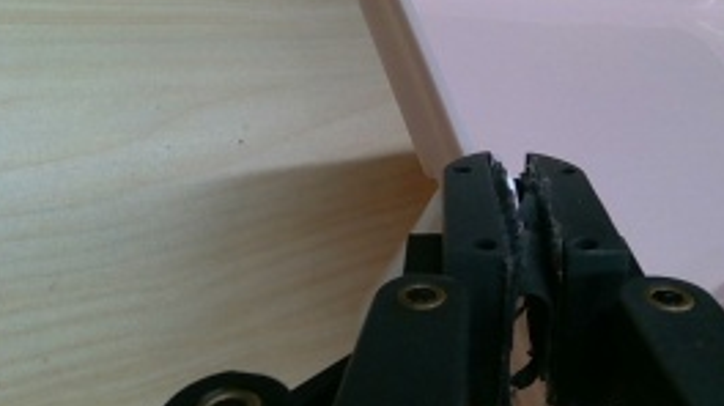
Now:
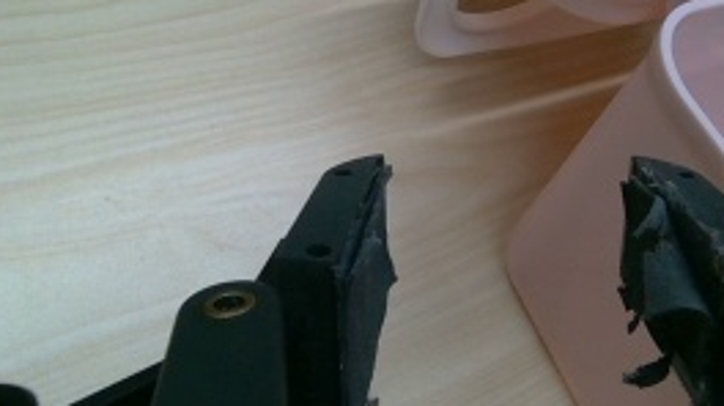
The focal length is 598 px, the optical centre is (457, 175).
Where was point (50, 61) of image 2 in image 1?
out of view
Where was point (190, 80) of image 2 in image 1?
out of view
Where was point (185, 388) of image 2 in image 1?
on the gripper
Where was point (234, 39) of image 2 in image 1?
[66, 217]
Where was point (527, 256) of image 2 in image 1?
out of view
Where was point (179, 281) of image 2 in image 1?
out of view
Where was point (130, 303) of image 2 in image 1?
out of view
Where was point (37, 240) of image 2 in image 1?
out of view
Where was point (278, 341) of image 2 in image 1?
on the gripper
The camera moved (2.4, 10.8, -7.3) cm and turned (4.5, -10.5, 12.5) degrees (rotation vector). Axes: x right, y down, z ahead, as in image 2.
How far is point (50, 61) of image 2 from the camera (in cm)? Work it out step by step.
Same point in image 1: out of view, so can't triangulate
Depth ≈ 23.3 cm
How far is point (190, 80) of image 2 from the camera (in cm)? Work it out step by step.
Same point in image 1: out of view, so can't triangulate
Depth ≈ 24.6 cm
